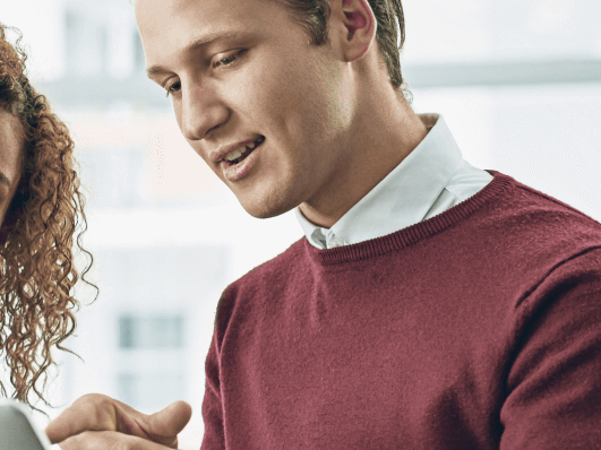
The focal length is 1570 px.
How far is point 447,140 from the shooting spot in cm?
133

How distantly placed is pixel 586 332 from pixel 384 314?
208 mm

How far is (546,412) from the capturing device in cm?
107

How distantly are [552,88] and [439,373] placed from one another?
3218mm

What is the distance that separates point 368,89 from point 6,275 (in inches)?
20.9

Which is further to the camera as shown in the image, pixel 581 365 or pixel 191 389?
pixel 191 389

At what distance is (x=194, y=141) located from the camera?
1295mm

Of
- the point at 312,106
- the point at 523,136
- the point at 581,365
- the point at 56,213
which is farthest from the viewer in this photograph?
the point at 523,136

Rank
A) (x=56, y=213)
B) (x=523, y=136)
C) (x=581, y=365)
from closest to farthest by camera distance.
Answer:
(x=581, y=365) → (x=56, y=213) → (x=523, y=136)

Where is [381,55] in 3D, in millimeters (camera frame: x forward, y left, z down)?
(1358, -70, -145)

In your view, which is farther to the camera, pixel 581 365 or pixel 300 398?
pixel 300 398

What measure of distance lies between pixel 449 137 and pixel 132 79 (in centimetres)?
345

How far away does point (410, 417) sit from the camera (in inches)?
46.1

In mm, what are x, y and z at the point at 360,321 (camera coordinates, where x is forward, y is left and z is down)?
(1262, -48, 77)

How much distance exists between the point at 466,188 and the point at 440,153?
4cm

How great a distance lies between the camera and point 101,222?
472 cm

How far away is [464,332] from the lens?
117 cm

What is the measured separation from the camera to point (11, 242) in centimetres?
169

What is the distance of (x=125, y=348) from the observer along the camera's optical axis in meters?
4.63

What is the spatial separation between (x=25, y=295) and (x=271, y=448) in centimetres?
50

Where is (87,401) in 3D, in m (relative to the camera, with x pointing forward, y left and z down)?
(1.30, 0.17, 0.14)

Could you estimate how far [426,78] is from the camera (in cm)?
442

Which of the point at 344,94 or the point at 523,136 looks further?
the point at 523,136
